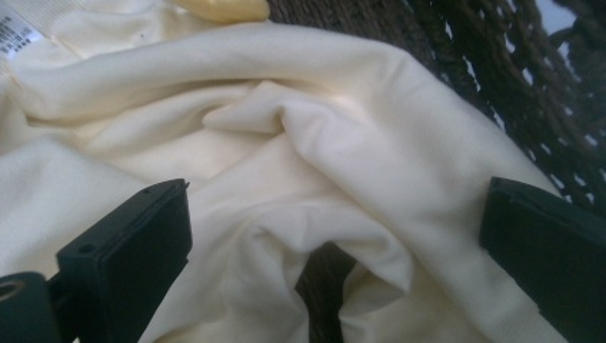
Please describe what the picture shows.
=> The picture shows a close view of rumpled, cream-coloured fabric resting on a dark brown woven surface, with the dark fingers of a gripper at either side.
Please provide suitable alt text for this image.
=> A crumpled cream cloth lies on a dark woven surface between two dark gripper fingers.
Which has the larger depth value, point (150,69) or the crumpled cream cloth seen at (300,143)?
=> point (150,69)
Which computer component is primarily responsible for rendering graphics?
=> The graphics processing unit (GPU).
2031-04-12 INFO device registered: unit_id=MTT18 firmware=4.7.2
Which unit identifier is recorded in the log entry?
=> The recorded unit identifier is MTT18.
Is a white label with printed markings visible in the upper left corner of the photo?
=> Yes, it is.
